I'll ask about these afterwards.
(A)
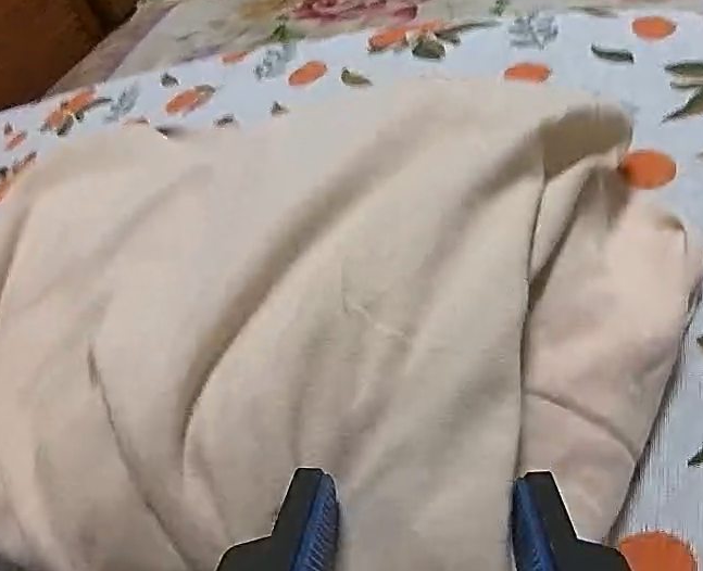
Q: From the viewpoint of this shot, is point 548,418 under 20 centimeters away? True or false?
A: true
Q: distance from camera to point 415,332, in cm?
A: Along the camera's viewing axis, point 415,332 is 13.8 centimeters out.
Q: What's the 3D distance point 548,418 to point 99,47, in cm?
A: The vector from point 548,418 to point 99,47 has a length of 134.7 centimeters.
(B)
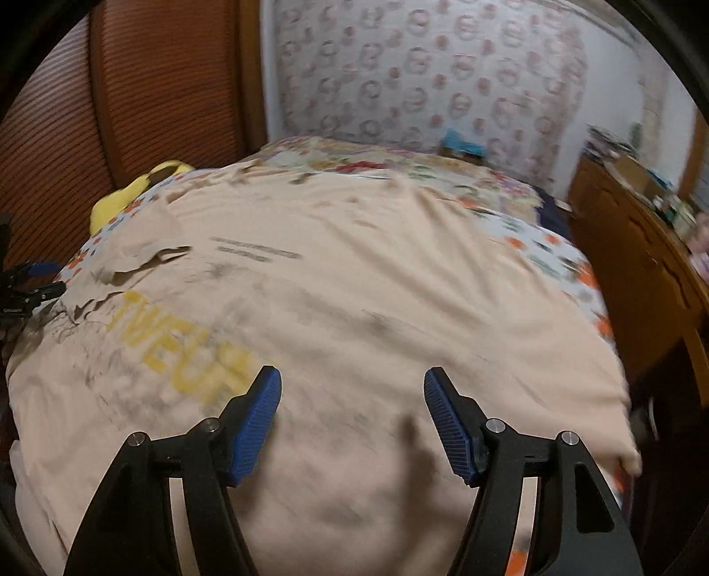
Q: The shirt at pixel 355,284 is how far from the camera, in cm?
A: The picture puts the shirt at pixel 355,284 at a depth of 16.9 centimeters.
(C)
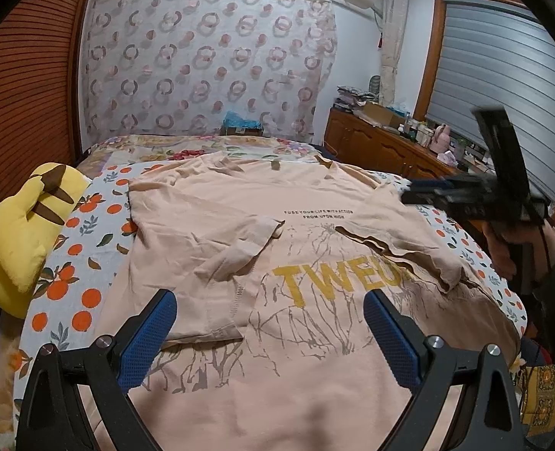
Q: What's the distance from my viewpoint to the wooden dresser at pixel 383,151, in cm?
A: The depth at the wooden dresser at pixel 383,151 is 153.9 centimeters.
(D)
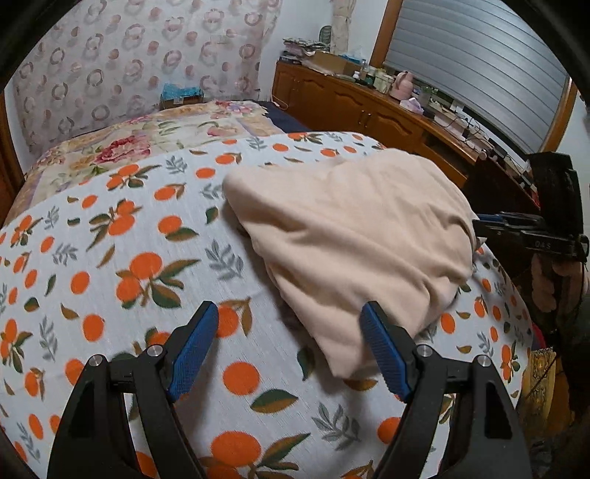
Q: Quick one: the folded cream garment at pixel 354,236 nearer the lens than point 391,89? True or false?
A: true
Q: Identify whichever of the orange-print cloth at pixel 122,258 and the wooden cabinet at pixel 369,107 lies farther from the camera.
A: As for the orange-print cloth at pixel 122,258 and the wooden cabinet at pixel 369,107, the farther away is the wooden cabinet.
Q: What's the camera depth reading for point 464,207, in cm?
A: From where the picture was taken, point 464,207 is about 17.7 centimeters away.
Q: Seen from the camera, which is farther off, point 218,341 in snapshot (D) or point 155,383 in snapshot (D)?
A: Between point 218,341 in snapshot (D) and point 155,383 in snapshot (D), the more distant from the lens is point 218,341 in snapshot (D).
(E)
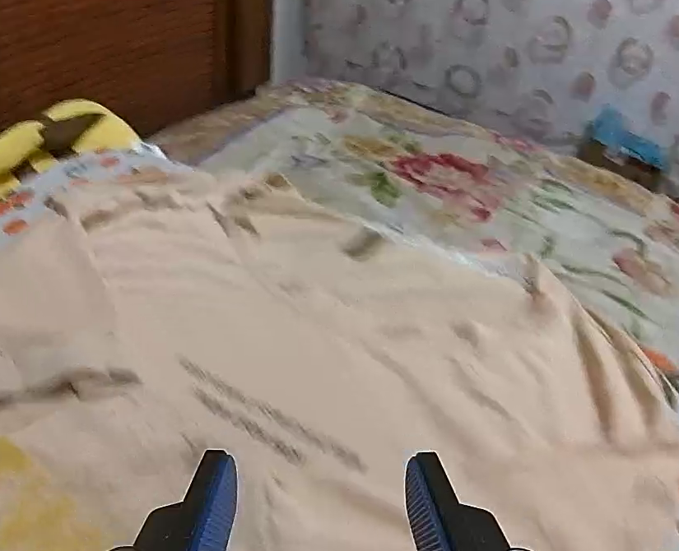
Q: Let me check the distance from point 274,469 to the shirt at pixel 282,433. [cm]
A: From point 274,469 to the shirt at pixel 282,433 it is 1.8 centimeters.
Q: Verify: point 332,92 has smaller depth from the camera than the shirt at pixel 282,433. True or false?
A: false
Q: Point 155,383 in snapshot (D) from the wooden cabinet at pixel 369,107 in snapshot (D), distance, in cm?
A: Straight-line distance, point 155,383 in snapshot (D) to the wooden cabinet at pixel 369,107 in snapshot (D): 144.9 centimeters.
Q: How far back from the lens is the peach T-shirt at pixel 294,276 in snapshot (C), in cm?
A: The distance between the camera and the peach T-shirt at pixel 294,276 in snapshot (C) comes out to 21.0 centimeters.
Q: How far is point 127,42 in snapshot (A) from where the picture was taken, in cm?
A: The distance between the lens and point 127,42 in snapshot (A) is 122.6 centimeters.
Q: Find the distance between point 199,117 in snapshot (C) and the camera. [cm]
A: Point 199,117 in snapshot (C) appears at a camera distance of 175.1 centimeters.
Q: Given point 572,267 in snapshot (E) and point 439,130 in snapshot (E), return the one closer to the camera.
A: Point 572,267 in snapshot (E) and point 439,130 in snapshot (E) differ in depth, and the closer of them is point 572,267 in snapshot (E).
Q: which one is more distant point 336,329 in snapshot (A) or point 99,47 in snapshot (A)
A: Comparing point 99,47 in snapshot (A) and point 336,329 in snapshot (A), the more distant object is point 99,47 in snapshot (A).
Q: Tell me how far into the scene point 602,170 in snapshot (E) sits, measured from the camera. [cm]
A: Point 602,170 in snapshot (E) has a depth from the camera of 112.5 centimeters.
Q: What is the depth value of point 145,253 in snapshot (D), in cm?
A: Judging by eye, point 145,253 in snapshot (D) is 14.3 centimeters from the camera.
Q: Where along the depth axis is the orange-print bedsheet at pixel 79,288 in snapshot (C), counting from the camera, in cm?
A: The orange-print bedsheet at pixel 79,288 in snapshot (C) has a depth from the camera of 14.6 centimeters.
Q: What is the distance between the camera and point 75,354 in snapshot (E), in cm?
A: From where the picture was taken, point 75,354 in snapshot (E) is about 23.4 centimeters away.
